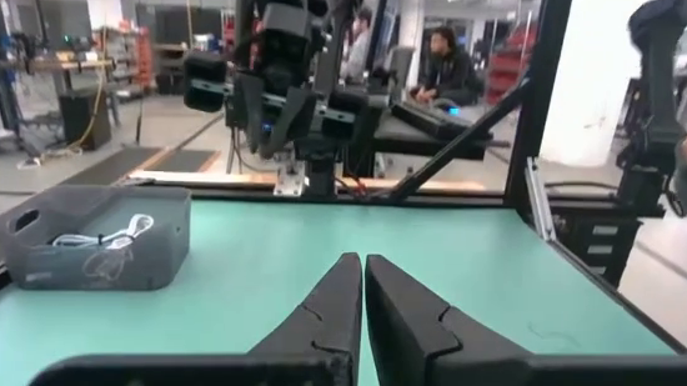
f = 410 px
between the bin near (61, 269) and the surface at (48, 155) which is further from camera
surface at (48, 155)
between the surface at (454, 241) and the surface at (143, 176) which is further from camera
surface at (143, 176)
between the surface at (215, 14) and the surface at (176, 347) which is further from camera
surface at (215, 14)
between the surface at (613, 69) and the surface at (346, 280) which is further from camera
surface at (613, 69)
